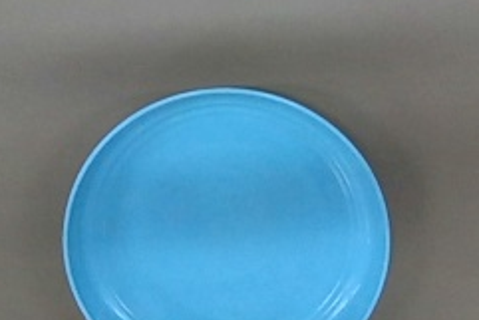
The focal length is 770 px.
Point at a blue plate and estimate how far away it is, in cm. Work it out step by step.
Pixel: (229, 227)
Edge pixels: (64, 240), (388, 240)
Size in the image = 388 - 64 = 324 px
Physical size ≈ 19.6 cm
Distance from the camera = focal length · physical size / size in the image = 770 · 19.6 / 324 = 46.6 cm
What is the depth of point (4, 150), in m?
0.478
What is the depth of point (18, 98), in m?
0.471
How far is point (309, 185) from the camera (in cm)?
47.6
